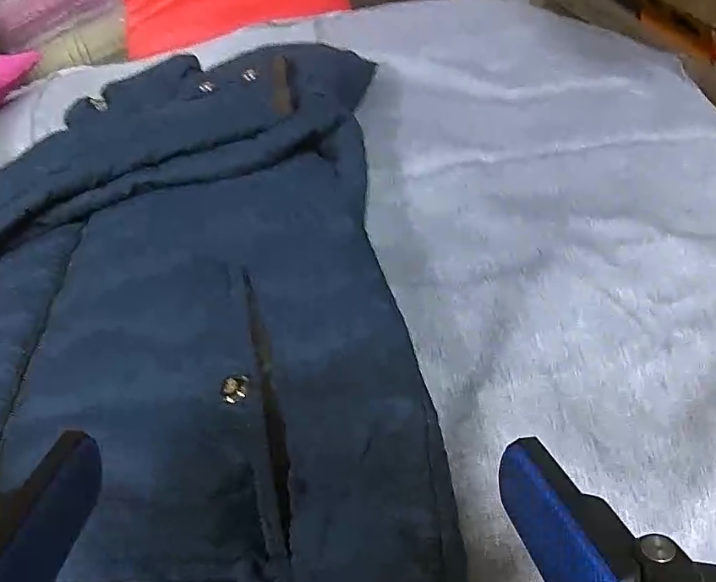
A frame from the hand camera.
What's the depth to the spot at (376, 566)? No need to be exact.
Maybe 6 in.
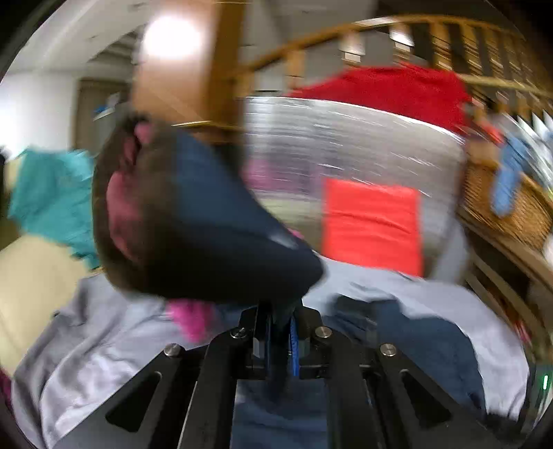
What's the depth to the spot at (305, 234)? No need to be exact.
Maybe 40 in.
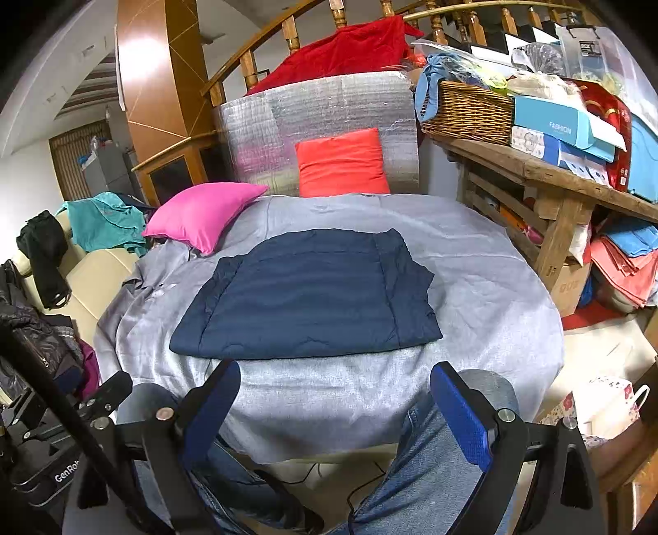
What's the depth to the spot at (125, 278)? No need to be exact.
Maybe 28 in.
